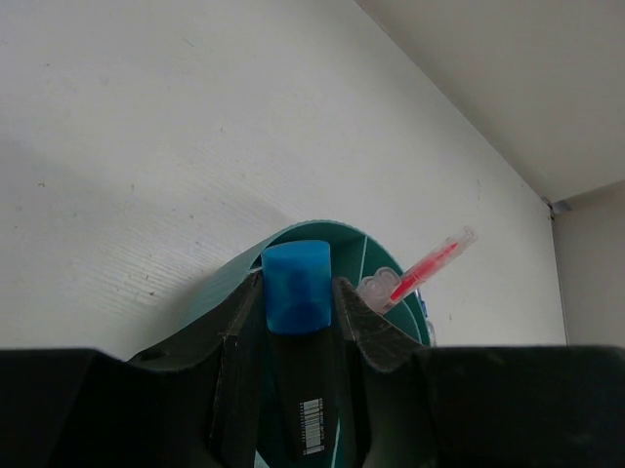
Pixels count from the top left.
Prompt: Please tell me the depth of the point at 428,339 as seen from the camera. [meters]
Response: The depth is 0.251 m.

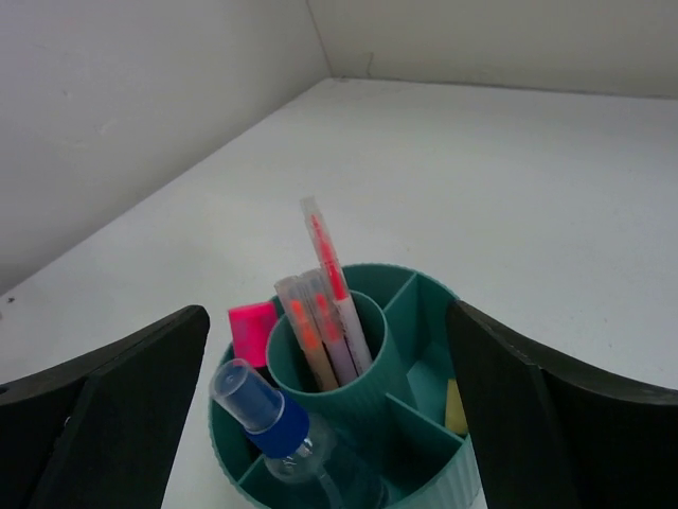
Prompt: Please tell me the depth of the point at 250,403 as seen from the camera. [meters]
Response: The depth is 0.134 m.

